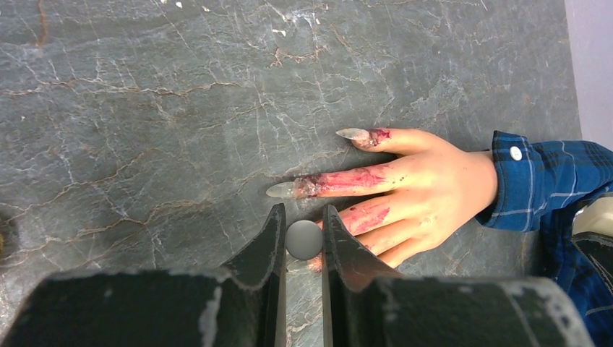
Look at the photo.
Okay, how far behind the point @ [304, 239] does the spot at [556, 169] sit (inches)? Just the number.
8.8
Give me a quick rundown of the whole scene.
The camera looks down past two dark gripper fingers at a grey, cracked surface. A fake-looking hand with red stains and long pointed nails lies on it, coming out of blue plaid clothing on the right. A round grey object sits between the gripper fingertips.
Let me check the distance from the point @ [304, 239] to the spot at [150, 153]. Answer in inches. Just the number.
3.2
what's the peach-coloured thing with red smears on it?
It's a fake-looking hand, like a prop or mannequin hand.
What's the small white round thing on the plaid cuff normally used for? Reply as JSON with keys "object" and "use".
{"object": "button", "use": "fastening the cuff closed"}
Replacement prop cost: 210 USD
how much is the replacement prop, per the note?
210 USD
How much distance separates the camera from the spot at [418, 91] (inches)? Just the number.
10.7
